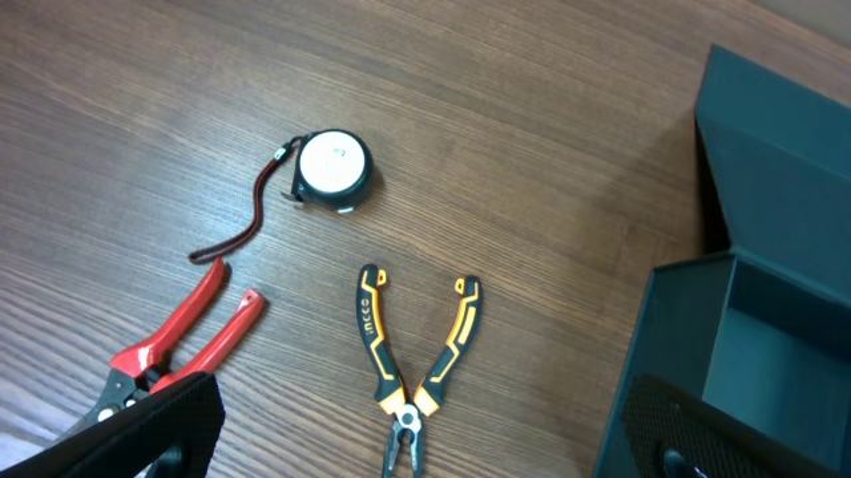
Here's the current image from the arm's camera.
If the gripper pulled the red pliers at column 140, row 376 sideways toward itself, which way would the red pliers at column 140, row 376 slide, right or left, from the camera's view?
right
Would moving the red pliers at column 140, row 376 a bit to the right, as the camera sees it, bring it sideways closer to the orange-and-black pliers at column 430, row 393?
yes
